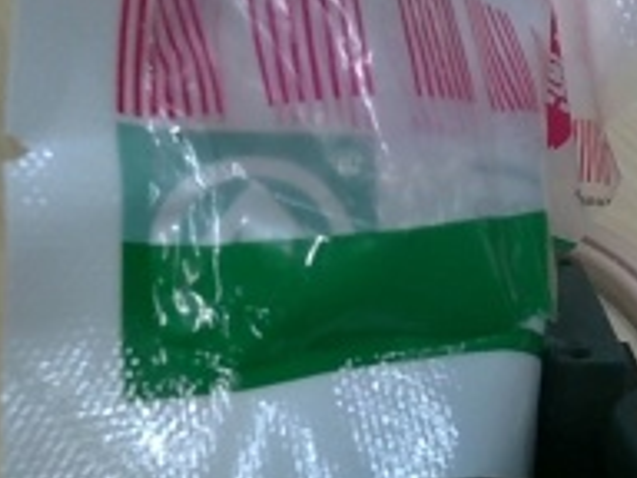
Depth estimate for pixel 187,350, please. Answer in centimeters. Just the number.
7.7
camera to pixel 449,184 distance pls
Answer in centimeters. Just the number.
8.0
Straight-line distance, pixel 449,184 to pixel 190,91, in centimeters? Just the number.
2.9
how about pixel 190,91, is it farther than 4cm from the camera
Yes.
Tell me how far it is between pixel 237,366 and pixel 456,234. Answer in centimeters. Just the number.
2.7
Guess how far pixel 237,366 is from the lens. Answer in centimeters. Just the number.
7.6
Please tell me the depth of pixel 456,234 as seen from the camera. Answer in centimeters. Just the number.
7.9
